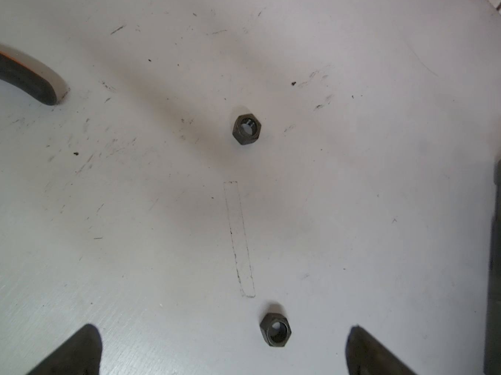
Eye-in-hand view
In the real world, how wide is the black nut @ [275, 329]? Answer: 23 mm
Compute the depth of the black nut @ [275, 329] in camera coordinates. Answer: 197 mm
